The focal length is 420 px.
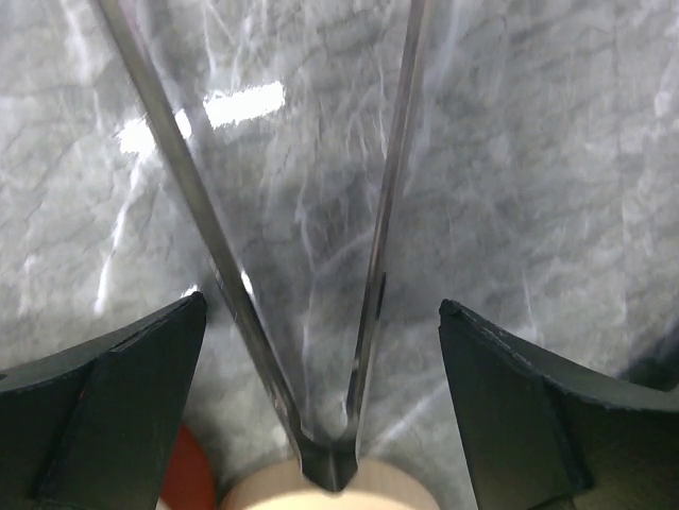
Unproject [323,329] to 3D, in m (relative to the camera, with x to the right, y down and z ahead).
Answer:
(-0.006, 0.029, 0.160)

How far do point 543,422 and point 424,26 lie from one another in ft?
0.369

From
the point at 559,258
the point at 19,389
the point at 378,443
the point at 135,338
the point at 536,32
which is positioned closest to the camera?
the point at 19,389

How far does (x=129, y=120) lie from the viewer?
13.2 centimetres

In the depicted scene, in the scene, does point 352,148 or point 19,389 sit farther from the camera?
point 352,148

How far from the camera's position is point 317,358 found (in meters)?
0.165

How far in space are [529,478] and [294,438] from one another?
119 mm

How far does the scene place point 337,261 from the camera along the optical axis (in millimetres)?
151

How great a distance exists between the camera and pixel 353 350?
0.537 ft

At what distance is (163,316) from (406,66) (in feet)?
0.347

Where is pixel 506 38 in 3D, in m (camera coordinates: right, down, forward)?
(0.051, -0.067, 0.128)

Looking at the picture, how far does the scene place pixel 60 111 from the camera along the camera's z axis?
0.130m

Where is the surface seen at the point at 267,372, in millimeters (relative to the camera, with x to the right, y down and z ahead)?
(-29, 47, 166)

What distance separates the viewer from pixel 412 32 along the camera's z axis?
4.96 inches

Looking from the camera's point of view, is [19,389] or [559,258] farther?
[559,258]

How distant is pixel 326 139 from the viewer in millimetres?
136

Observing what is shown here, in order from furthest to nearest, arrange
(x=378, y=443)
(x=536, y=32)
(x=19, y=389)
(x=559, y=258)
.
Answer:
(x=378, y=443) > (x=559, y=258) > (x=536, y=32) > (x=19, y=389)

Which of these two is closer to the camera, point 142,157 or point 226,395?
point 142,157

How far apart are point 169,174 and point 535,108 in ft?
0.401

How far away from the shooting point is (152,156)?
0.136 meters

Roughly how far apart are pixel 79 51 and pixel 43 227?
60 millimetres

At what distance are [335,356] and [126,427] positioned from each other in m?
0.084

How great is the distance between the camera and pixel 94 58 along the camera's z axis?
12.6cm
